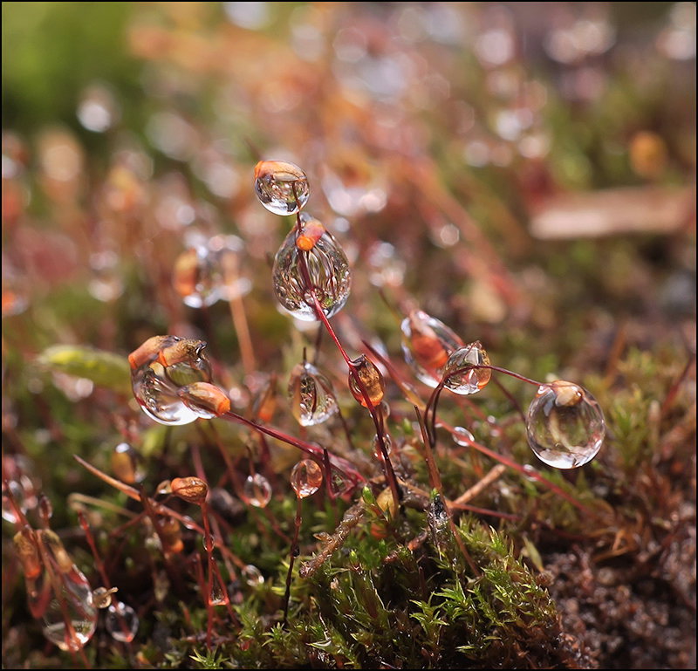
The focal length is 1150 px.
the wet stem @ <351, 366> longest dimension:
1.1 centimetres.
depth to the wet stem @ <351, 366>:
4.1 centimetres.
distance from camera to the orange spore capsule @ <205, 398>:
4.0 centimetres.
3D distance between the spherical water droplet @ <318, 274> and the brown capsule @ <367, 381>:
0.4 centimetres.
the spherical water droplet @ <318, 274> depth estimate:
4.1 centimetres.
